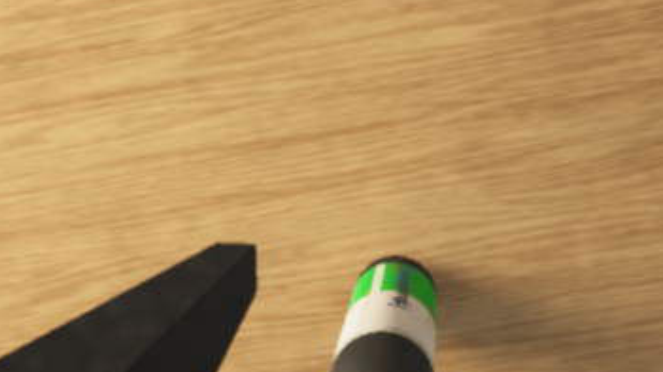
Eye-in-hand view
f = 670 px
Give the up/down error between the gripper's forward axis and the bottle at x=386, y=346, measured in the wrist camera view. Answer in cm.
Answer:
Down by 15 cm.
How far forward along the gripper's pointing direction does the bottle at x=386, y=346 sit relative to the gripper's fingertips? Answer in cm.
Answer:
24 cm.
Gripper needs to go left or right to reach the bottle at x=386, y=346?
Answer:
Left.
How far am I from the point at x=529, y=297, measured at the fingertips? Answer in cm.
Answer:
42 cm.
